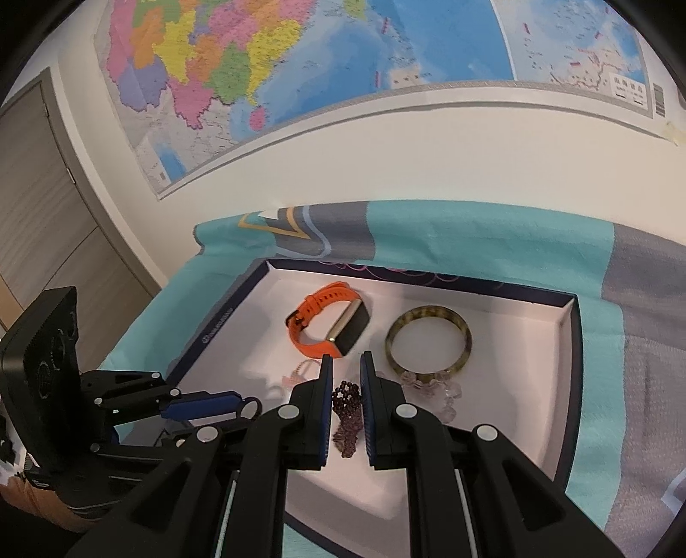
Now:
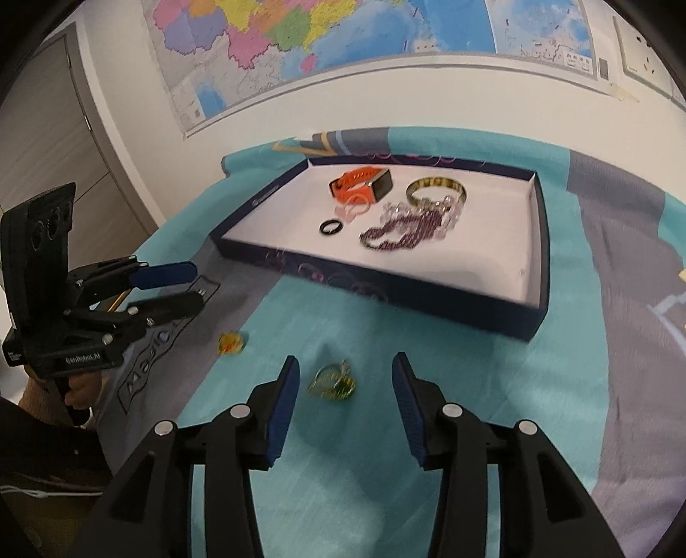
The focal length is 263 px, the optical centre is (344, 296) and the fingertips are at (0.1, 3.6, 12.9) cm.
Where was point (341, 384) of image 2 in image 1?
out of view
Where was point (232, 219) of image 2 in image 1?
[184, 363]
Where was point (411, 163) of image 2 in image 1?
[396, 279]
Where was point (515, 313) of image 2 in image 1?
out of view
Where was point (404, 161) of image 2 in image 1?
[386, 275]
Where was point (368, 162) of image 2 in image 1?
[339, 273]
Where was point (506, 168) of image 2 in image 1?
[532, 291]
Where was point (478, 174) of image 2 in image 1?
[490, 297]
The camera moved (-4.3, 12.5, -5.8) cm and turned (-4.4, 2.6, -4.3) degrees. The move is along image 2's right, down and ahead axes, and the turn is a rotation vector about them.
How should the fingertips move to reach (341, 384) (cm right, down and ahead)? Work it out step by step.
Match in image 1: out of view, so can't triangulate
Depth by eye ≈ 14.1 cm
Right of the camera ≈ -0.2 cm
Down from the camera ≈ 4.9 cm
Offset = (right, down, depth) - fingertips = (-0.2, 4.9, 14.1) - (0.1, 3.6, 12.9) = (-0.3, 1.3, 1.2) cm
Would closing now pinch that exact spot? maybe
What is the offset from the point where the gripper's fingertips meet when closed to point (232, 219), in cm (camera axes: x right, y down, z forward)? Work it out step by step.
Match in image 1: (184, 363)
Lens distortion: too large to triangulate
Depth by eye ≈ 26.8 cm
Right of the camera ≈ -12.7 cm
Down from the camera ≈ -8.7 cm
Offset = (right, down, depth) - fingertips = (-12.7, -8.7, 26.8) - (0.1, 3.6, 12.9) = (-12.8, -12.3, 13.9) cm
Would closing now pinch that exact spot? no
